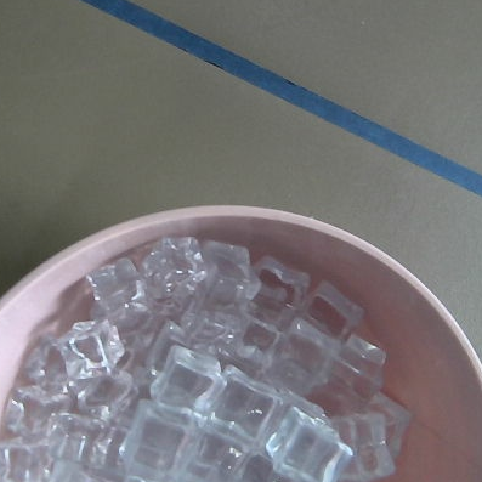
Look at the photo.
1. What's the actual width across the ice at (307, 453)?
About 3.0 centimetres.
